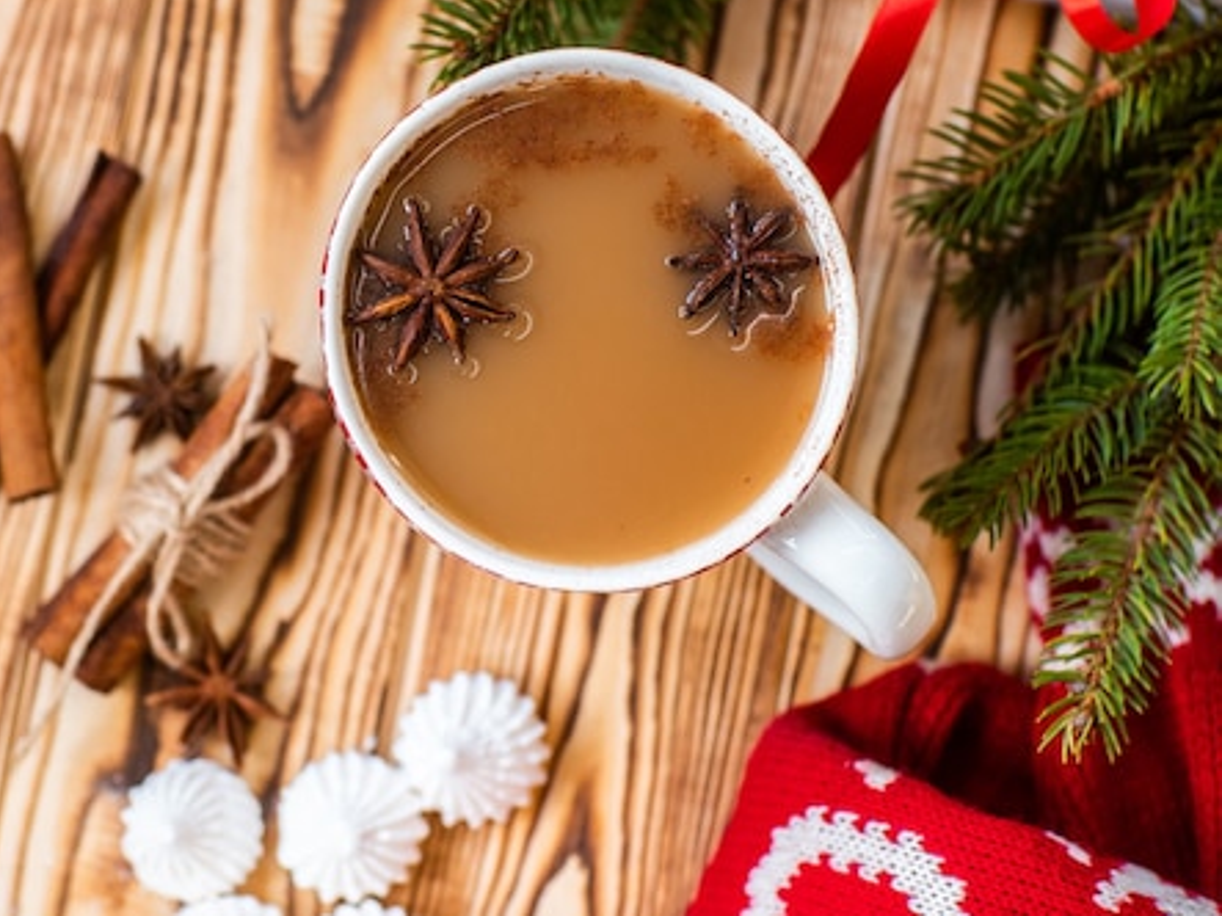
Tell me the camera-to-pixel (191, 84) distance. 20 in
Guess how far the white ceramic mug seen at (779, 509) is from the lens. 17 in
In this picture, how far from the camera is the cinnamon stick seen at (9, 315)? 19 in
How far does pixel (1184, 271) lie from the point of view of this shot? 18 in
